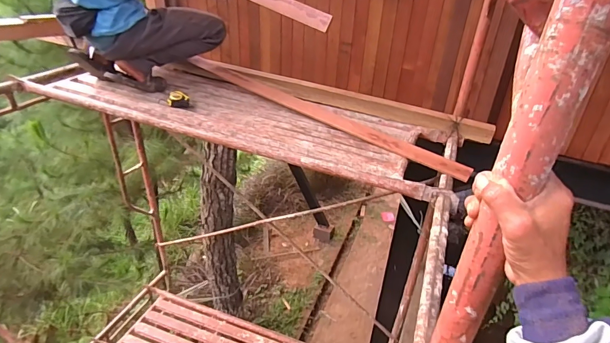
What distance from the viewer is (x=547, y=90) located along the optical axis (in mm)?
259

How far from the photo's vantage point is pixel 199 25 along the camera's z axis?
1.622m

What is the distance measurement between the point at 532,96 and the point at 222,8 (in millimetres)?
2070

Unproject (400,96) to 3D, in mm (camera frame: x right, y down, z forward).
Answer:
(494, -386, 1840)

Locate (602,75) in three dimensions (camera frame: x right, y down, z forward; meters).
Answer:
(1.316, -0.423, 1.520)

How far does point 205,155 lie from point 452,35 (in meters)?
1.839

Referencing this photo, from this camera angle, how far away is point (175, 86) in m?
1.729

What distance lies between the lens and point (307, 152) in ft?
4.191

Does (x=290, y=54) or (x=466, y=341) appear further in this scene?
(x=290, y=54)

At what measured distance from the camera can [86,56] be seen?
1623mm

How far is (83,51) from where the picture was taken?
1.619m

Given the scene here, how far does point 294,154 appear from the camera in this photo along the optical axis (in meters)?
1.268

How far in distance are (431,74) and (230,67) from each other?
38.59 inches

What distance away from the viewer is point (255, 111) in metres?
1.556

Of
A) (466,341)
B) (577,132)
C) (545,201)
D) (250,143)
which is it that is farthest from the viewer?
(577,132)

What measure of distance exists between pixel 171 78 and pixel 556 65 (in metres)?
1.713

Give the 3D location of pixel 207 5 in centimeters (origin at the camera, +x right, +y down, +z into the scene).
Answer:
(-54.6, -93.4, 209.2)

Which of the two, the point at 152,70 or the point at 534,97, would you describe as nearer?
the point at 534,97

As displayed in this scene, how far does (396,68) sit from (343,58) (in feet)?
0.952

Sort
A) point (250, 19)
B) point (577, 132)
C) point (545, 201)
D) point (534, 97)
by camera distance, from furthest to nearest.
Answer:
point (250, 19)
point (577, 132)
point (545, 201)
point (534, 97)

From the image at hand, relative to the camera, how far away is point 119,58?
158.0cm

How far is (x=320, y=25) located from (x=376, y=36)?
0.514 m

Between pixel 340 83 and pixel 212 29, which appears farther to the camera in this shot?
pixel 340 83
